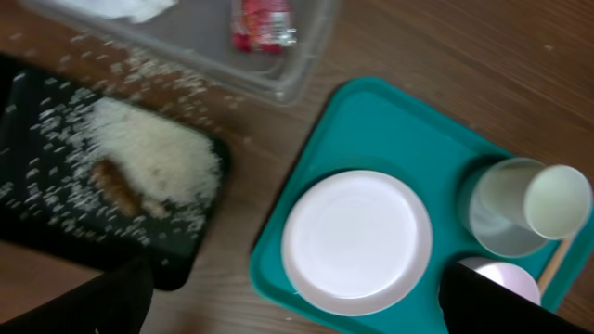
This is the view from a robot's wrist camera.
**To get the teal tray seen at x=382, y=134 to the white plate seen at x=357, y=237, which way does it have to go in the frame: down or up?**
down

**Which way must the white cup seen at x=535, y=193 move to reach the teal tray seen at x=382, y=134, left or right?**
left

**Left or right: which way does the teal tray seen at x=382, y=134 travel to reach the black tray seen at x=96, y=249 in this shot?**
left

